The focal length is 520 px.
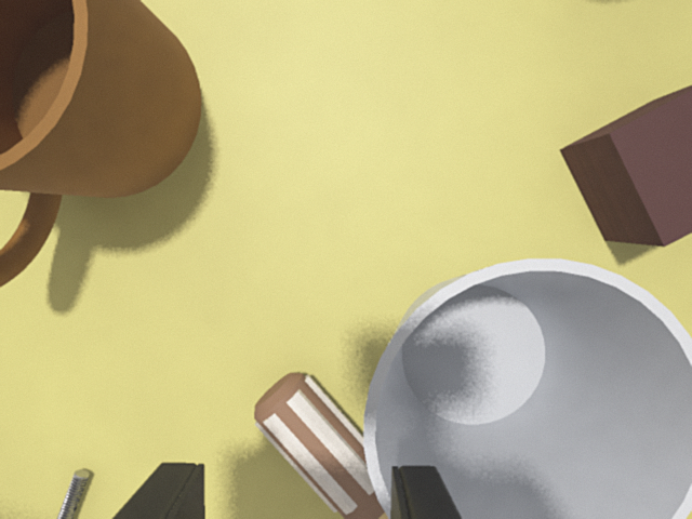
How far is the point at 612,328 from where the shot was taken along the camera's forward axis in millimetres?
154

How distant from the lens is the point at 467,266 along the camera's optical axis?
20.5 cm

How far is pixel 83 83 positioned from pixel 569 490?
17.6cm

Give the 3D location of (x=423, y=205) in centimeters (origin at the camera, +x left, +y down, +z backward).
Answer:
(-3.0, -2.1, -20.3)

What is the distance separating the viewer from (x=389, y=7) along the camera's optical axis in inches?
7.77

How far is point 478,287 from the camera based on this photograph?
202 mm

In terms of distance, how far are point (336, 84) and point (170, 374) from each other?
0.436ft

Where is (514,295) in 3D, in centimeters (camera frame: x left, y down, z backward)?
(-6.5, 1.4, -20.0)

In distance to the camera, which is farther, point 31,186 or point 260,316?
point 260,316

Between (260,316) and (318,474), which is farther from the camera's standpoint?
(260,316)

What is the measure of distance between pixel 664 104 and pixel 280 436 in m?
0.17

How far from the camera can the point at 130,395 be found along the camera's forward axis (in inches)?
8.36

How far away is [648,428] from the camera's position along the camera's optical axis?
14.9 cm

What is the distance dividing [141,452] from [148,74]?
15.0 cm

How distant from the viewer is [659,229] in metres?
0.16

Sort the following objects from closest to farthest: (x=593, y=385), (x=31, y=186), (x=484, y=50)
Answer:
1. (x=31, y=186)
2. (x=593, y=385)
3. (x=484, y=50)

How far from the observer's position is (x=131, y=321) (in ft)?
0.69
